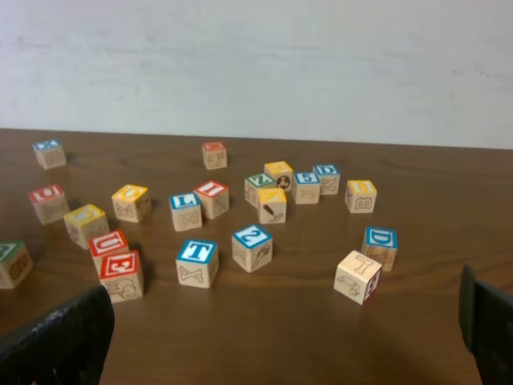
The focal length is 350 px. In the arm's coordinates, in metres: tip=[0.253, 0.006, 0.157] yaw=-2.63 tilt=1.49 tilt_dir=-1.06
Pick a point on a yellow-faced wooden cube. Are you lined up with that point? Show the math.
Yellow-faced wooden cube: pixel (86, 219)
Going straight down, the gripper lands: below the picture
Gap right in the picture ~ -0.198 m
Gap up in the picture ~ 0.221 m
Picture right, in the arm's axes = (cos(yaw), sin(yaw)) = (cos(-2.63), sin(-2.63)) = (-0.872, -0.490)
Picture up, in the arm's axes = (-sin(yaw), cos(yaw)) = (0.490, -0.872)
Move = gap right * picture right + gap up * picture up = -0.198 * (-0.872, -0.490) + 0.221 * (0.490, -0.872) = (0.281, -0.096) m
New position = tip + move = (0.253, 0.006) + (0.281, -0.096) = (0.534, -0.090) m
Distance to move = sqrt(0.281**2 + (-0.096)**2) = 0.297 m
Lined up (within 0.02 m)? 0.297 >= 0.02, so no
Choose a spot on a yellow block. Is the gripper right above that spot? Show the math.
Yellow block: pixel (270, 196)
Going straight down, the gripper lands: below the picture
Gap right in the picture ~ -0.014 m
Gap up in the picture ~ 0.281 m
Picture right, in the arm's axes = (cos(yaw), sin(yaw)) = (cos(-2.63), sin(-2.63)) = (-0.872, -0.490)
Picture up, in the arm's axes = (-sin(yaw), cos(yaw)) = (0.490, -0.872)
Move = gap right * picture right + gap up * picture up = -0.014 * (-0.872, -0.490) + 0.281 * (0.490, -0.872) = (0.150, -0.238) m
New position = tip + move = (0.253, 0.006) + (0.150, -0.238) = (0.403, -0.232) m
Distance to move = sqrt(0.150**2 + (-0.238)**2) = 0.281 m
Lined up (within 0.02 m)? 0.281 >= 0.02, so no
